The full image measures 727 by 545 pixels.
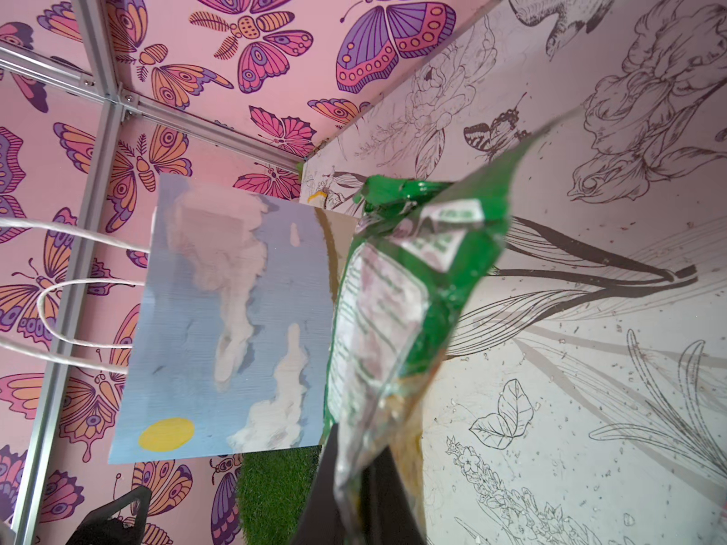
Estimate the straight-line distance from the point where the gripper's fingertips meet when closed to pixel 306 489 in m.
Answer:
0.489

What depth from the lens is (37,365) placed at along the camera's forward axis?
0.527m

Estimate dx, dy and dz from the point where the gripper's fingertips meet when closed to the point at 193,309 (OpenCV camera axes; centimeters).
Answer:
(-9.8, -2.8, 8.6)

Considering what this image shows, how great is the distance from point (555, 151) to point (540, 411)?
195 mm

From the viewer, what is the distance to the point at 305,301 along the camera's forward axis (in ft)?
0.765

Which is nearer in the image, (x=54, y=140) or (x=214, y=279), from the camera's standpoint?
(x=214, y=279)

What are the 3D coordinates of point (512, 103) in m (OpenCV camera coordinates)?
(0.142, -0.152, 0.296)

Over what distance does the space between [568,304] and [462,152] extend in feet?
0.607

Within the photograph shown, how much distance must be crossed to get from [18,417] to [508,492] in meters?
0.757

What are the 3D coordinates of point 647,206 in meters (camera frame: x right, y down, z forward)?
(0.185, -0.040, 0.205)

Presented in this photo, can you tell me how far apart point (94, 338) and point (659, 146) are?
2.673 ft

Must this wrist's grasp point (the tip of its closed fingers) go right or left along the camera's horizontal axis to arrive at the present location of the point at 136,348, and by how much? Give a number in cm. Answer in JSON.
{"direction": "left", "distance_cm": 12.1}

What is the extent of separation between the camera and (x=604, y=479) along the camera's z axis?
0.676 ft

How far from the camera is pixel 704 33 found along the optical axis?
19.4 centimetres

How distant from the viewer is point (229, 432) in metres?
0.213

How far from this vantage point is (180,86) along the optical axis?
565 mm

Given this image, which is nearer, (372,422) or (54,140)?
(372,422)

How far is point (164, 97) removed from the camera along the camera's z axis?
0.601m

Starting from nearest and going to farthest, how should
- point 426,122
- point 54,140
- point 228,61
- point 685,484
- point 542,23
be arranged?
point 685,484
point 542,23
point 426,122
point 228,61
point 54,140

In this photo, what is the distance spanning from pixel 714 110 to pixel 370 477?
27.1 cm

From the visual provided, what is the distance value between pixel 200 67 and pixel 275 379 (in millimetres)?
547

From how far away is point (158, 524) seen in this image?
0.617 meters

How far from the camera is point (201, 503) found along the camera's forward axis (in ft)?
2.173

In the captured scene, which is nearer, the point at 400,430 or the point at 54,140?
the point at 400,430

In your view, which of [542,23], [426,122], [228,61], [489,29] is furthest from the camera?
[228,61]

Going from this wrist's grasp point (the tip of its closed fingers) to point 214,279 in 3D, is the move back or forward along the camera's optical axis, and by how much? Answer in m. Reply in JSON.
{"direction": "forward", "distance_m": 0.096}

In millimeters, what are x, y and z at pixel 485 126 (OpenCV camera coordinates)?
(126, -142, 319)
